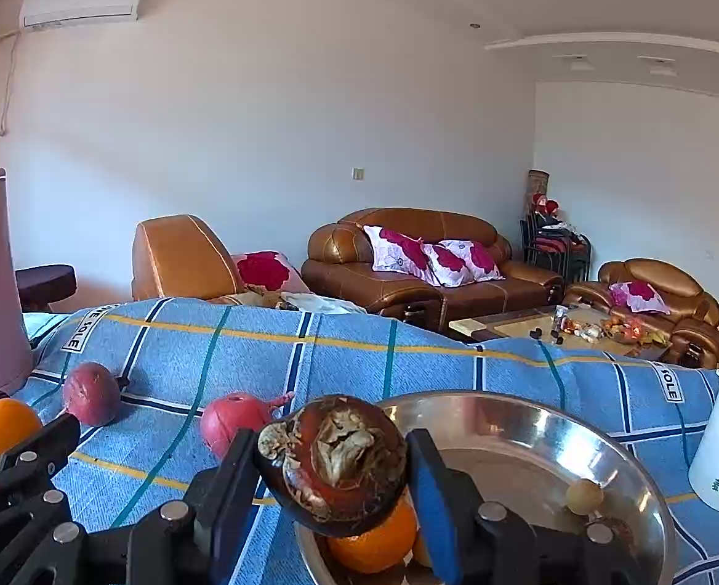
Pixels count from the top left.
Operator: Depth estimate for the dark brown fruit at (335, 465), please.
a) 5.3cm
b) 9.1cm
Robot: b) 9.1cm
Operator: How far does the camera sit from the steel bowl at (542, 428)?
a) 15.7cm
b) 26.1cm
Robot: b) 26.1cm
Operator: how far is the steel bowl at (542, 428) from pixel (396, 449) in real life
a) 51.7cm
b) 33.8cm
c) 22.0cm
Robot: c) 22.0cm
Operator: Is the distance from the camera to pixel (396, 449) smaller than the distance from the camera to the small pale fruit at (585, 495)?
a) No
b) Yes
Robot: b) Yes
